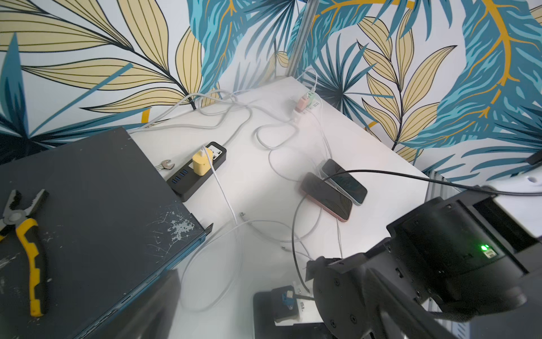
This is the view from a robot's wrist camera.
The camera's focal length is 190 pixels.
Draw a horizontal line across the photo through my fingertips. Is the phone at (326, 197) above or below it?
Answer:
Above.
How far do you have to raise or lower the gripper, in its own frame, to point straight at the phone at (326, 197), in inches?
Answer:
8.2 in down.
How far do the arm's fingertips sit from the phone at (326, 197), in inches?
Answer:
17.5 in.
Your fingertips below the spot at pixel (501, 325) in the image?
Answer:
No.
